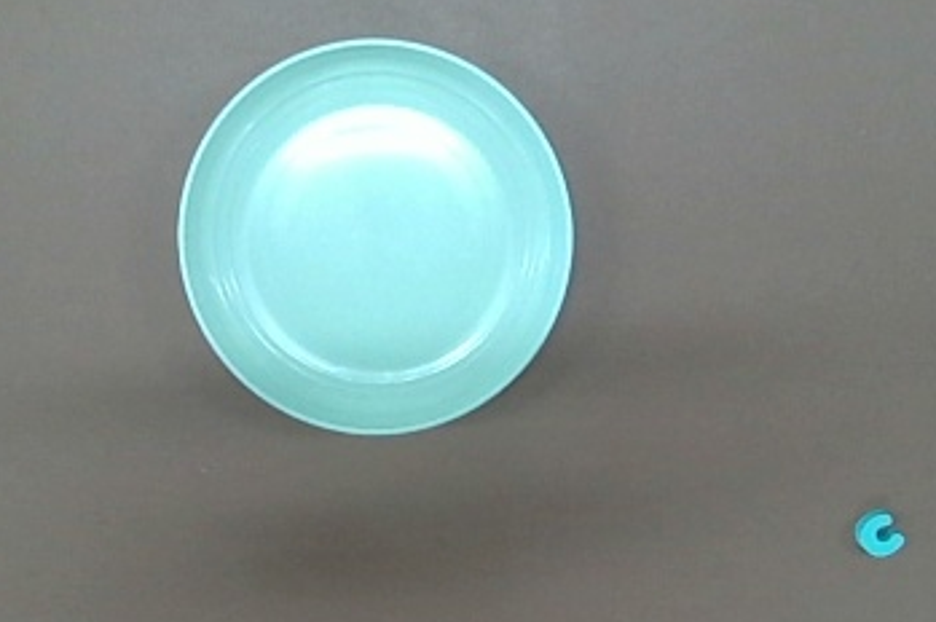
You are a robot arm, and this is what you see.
1. depth from camera for the blue plate @ (374, 207)
Answer in mm. No need to be exact.
535
2. how wide the blue plate @ (374, 207) is? Answer in mm. No need to be exact.
197
